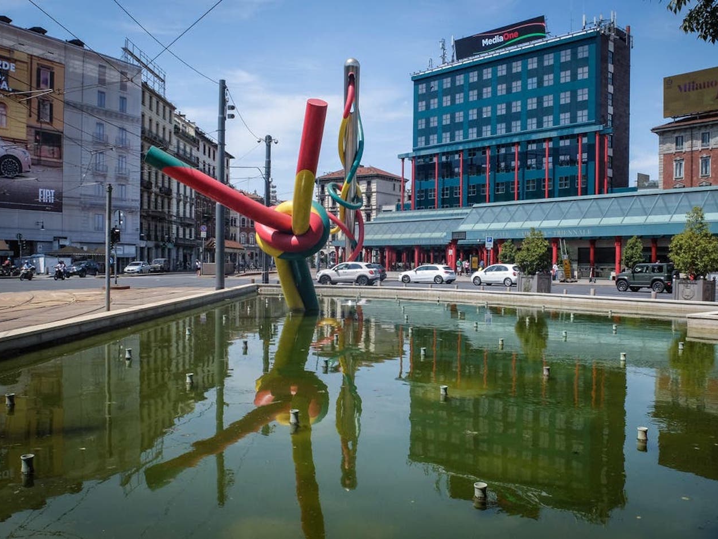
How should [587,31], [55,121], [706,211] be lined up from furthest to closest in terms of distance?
[587,31] > [55,121] > [706,211]

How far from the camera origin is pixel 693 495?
5320 mm

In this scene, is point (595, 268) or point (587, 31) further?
point (587, 31)

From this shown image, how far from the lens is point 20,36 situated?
4878cm

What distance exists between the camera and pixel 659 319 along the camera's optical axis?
20.2 m

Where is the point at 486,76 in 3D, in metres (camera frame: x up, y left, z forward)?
(23.81, -15.71, 73.85)

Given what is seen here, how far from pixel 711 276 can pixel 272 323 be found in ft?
108

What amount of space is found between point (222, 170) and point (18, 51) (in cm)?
3375

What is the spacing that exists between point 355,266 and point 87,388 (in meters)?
29.0

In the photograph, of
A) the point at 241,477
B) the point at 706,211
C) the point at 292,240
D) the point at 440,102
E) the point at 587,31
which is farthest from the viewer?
the point at 440,102

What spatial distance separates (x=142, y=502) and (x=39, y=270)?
49793 mm

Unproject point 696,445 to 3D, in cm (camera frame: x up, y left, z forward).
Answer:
(-197, -378, 672)

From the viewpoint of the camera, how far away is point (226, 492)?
531 cm

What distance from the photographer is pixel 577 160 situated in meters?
63.9

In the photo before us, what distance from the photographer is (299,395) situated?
8.85 m

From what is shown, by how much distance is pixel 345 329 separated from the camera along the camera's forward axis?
16718mm

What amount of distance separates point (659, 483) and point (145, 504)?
4.63 metres

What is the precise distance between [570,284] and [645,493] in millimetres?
36995

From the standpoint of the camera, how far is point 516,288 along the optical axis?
3530 cm

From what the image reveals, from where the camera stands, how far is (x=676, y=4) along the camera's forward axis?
732 cm

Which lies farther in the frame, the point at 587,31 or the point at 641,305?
the point at 587,31

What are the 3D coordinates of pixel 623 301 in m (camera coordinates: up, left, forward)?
(-1.22, -10.19, 23.09)

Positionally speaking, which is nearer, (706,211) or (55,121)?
(706,211)
